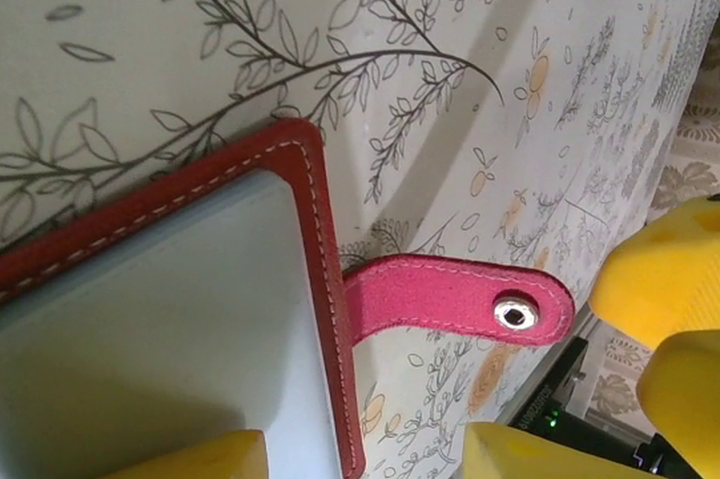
(1) Find the gripper displacement, left-right and up-down in the camera view, that aligns it with the card holder at x=124, y=326. Report lengths in cm. Answer in a sentence.
Solution: Shift it 3.2 cm to the left and 3.5 cm up.
